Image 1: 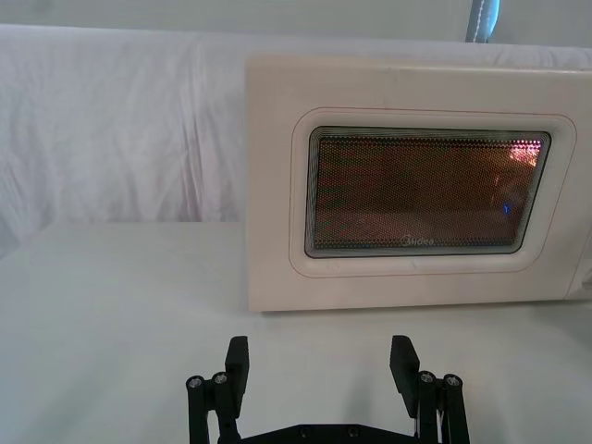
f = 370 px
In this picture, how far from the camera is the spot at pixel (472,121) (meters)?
roughly 0.316 m
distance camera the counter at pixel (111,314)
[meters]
roughly 0.388 m
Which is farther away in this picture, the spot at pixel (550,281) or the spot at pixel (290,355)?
the spot at pixel (550,281)
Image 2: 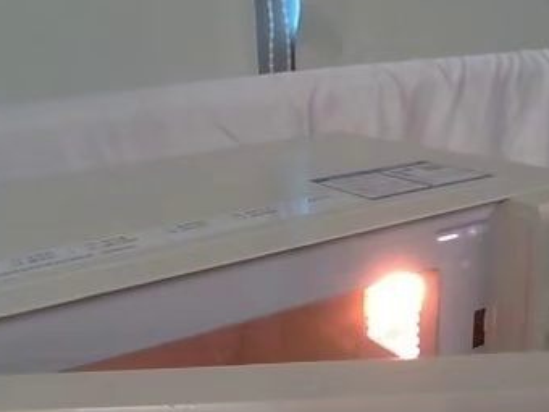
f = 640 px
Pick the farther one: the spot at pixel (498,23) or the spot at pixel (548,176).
the spot at pixel (498,23)
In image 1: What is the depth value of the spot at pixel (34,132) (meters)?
roughly 0.614 m
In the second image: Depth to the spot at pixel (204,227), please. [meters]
roughly 0.321 m
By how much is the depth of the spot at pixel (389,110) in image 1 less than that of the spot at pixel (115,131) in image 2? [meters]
0.270 m
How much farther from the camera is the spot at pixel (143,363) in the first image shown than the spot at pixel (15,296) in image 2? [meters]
0.084 m
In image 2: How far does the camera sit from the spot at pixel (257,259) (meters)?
roughly 0.276 m
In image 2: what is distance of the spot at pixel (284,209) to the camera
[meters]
roughly 0.345 m
